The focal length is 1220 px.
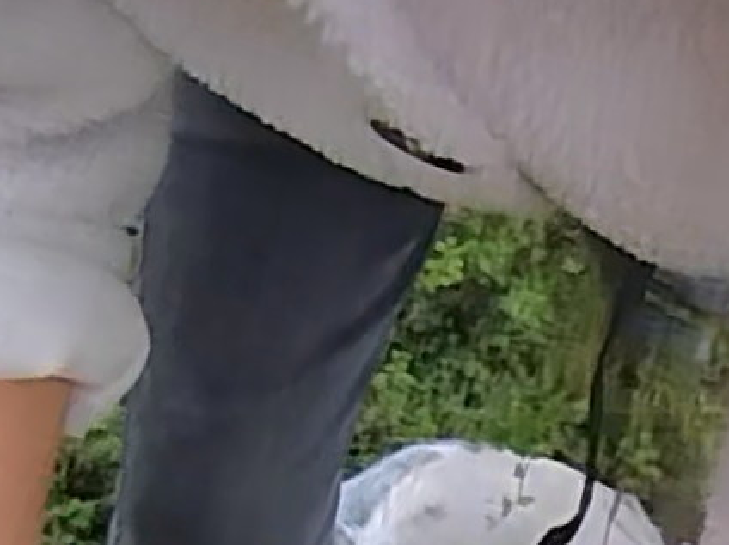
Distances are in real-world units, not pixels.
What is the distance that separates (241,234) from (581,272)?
472 mm

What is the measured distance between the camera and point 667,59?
249 millimetres

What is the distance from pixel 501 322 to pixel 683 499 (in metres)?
0.448

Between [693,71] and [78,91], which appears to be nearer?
[693,71]

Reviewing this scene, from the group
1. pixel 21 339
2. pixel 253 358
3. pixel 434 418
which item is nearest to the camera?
pixel 21 339

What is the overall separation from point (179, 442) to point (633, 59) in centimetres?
36.1

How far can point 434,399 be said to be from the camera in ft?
4.225

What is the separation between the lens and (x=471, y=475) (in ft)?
3.200

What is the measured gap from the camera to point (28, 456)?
359 mm

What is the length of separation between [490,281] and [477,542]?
1.318 feet

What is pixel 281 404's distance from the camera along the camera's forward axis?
22.50 inches

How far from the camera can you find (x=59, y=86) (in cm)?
34.5

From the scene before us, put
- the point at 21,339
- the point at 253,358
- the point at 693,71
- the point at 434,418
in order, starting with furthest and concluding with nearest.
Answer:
the point at 434,418 → the point at 253,358 → the point at 21,339 → the point at 693,71

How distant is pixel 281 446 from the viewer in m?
0.579

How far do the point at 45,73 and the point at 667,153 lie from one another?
0.581ft

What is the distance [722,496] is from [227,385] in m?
0.321

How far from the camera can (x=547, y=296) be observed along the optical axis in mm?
1351

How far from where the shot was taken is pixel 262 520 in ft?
1.901

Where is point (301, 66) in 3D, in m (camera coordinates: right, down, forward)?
(-0.016, -0.054, 0.319)

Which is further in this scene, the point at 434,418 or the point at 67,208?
the point at 434,418

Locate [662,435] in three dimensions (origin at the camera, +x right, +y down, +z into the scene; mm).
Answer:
(229, 125, 930)

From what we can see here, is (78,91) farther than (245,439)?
No

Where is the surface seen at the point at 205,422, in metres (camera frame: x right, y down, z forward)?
(-0.073, 0.069, 0.556)
